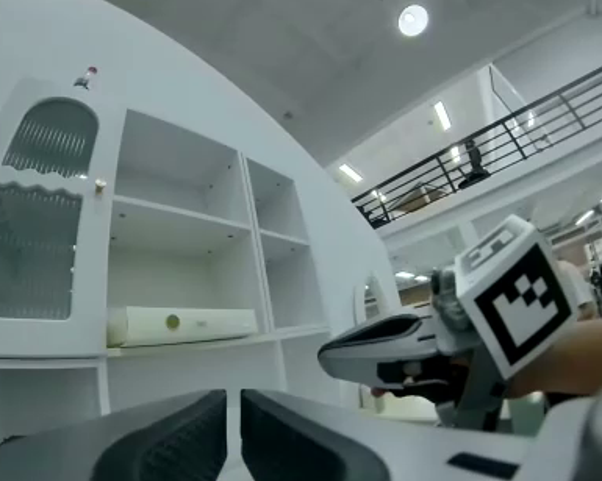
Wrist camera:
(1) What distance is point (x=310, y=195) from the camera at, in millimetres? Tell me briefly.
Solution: Looking through the camera, point (x=310, y=195) is about 1692 millimetres away.
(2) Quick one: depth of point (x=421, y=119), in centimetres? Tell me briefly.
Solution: Measured from the camera, point (x=421, y=119) is 554.6 centimetres away.
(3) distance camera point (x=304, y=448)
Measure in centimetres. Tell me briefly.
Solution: From the lens, point (x=304, y=448) is about 6.0 centimetres away.
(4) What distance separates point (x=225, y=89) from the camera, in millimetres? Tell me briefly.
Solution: The estimated depth of point (x=225, y=89) from the camera is 1478 millimetres.
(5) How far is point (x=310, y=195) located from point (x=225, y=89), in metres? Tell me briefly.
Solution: The distance of point (x=310, y=195) from point (x=225, y=89) is about 0.954 metres.
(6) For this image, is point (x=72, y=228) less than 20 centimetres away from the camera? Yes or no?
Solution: no
